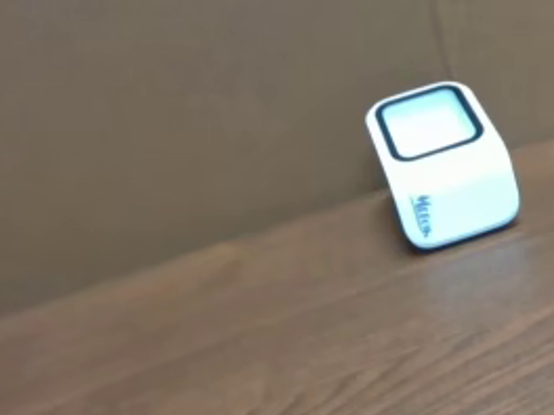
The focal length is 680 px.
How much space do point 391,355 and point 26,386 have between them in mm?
276

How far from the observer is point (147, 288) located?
2.001 feet

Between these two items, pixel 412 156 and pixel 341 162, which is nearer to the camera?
pixel 412 156

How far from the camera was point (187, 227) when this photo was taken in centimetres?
65.8

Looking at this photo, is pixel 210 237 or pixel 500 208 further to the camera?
pixel 210 237

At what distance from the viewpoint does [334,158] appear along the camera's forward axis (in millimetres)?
630

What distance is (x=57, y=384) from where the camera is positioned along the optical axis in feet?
1.695

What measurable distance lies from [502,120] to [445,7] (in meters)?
0.117

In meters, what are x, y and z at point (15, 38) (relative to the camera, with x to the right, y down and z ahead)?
(-0.197, -0.131, 0.594)

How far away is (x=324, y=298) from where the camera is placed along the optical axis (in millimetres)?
492

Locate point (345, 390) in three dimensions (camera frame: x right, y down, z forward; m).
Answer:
(0.040, 0.106, 0.391)

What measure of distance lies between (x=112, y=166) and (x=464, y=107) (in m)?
0.310

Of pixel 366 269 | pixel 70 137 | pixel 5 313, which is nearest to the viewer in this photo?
pixel 366 269

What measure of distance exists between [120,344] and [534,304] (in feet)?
1.008

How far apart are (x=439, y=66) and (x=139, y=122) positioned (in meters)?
0.262

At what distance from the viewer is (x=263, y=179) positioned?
639 mm

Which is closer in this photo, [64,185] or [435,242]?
[435,242]

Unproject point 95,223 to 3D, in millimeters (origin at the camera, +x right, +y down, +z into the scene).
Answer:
(-156, 15, 656)

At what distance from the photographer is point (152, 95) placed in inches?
24.04

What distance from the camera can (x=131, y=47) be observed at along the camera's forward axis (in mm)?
595

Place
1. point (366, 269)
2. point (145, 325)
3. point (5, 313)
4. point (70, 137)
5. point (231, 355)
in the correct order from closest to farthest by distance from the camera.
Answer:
point (231, 355)
point (366, 269)
point (145, 325)
point (70, 137)
point (5, 313)

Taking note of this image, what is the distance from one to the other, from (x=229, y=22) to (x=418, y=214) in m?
0.233

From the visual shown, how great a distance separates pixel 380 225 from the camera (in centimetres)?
56.6
